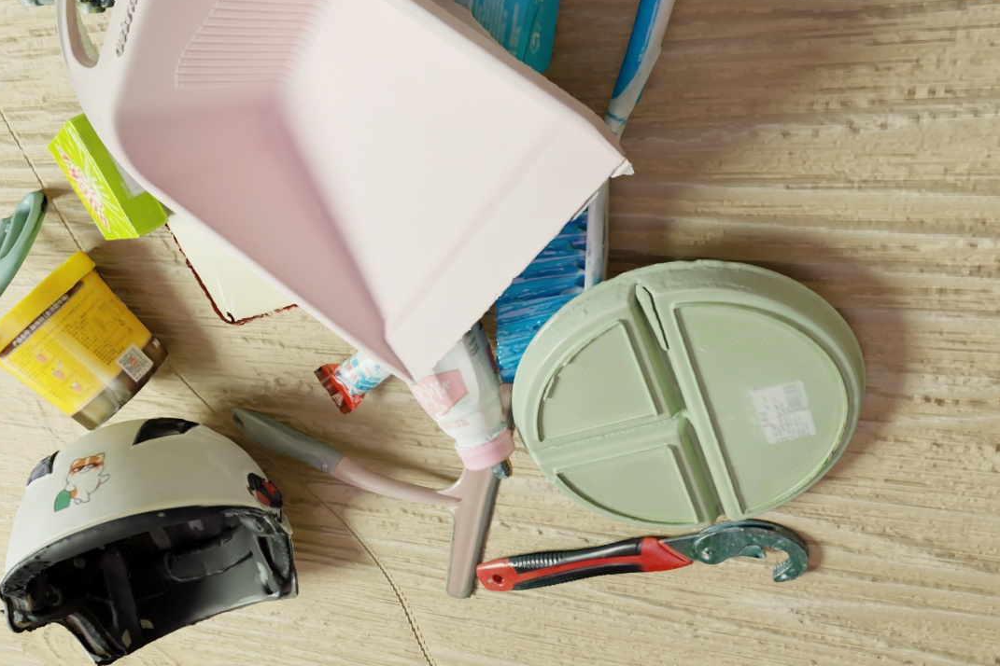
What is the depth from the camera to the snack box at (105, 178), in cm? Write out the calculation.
Opposite edges: (58, 131), (147, 234)
True size across the view: about 9.8 cm
Apparent size = sqrt((147 - 58)^2 + (234 - 131)^2) = 136 px
Focal length: about 860 px
Depth = focal length * true size / apparent size = 860 * 9.8 / 136 = 62.0 cm
